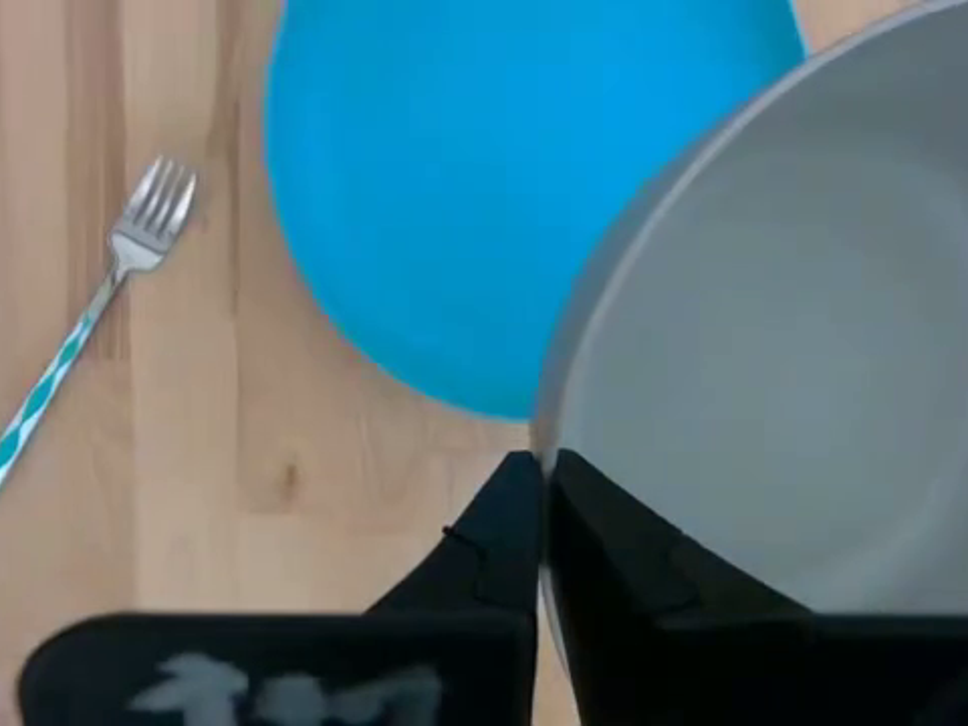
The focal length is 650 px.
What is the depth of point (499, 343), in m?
0.312
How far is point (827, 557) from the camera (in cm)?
16.3
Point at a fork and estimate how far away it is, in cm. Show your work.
Location: (154, 218)
Opposite edges: (1, 487), (183, 165)
Apparent size = √((183 - 1)² + (487 - 165)²) = 370 px
Actual size ≈ 16.3 cm
Distance = focal length × actual size / apparent size = 650 × 16.3 / 370 = 28.6 cm
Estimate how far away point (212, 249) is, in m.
0.287
